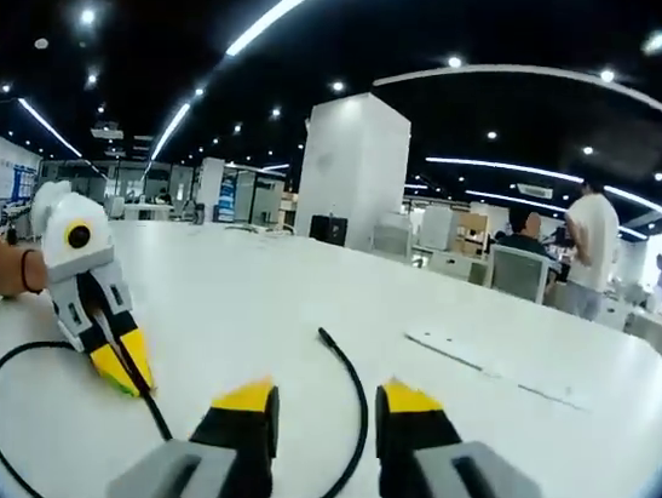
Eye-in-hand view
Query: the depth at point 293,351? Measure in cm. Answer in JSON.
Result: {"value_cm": 24.2}
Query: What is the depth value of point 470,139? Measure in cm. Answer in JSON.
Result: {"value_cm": 367.0}
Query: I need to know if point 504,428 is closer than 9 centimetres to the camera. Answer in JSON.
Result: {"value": false}
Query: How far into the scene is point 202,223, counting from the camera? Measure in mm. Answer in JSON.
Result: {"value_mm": 1346}
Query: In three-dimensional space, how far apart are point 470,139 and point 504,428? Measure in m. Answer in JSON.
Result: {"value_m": 4.678}
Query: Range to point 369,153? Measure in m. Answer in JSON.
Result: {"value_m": 2.798}
